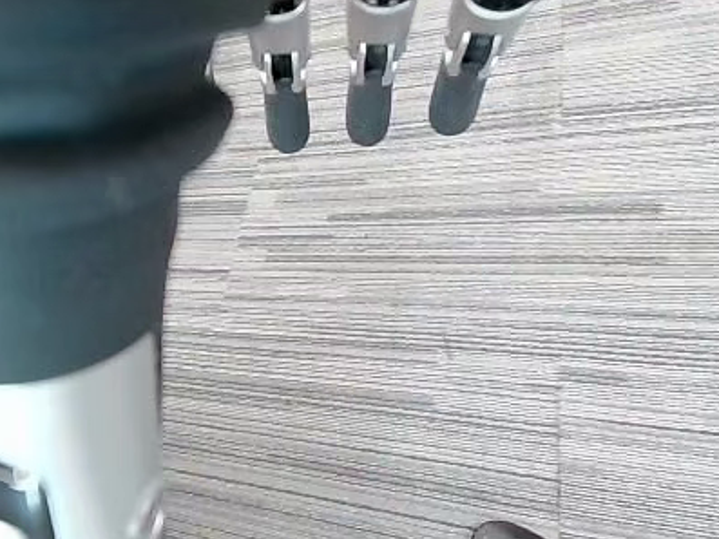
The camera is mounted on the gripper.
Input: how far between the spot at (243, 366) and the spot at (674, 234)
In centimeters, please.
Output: 46.8 centimeters
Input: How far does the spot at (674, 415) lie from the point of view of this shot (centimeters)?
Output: 57.3 centimeters
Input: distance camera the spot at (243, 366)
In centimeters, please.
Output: 66.6 centimeters
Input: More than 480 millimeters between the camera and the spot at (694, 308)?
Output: Yes
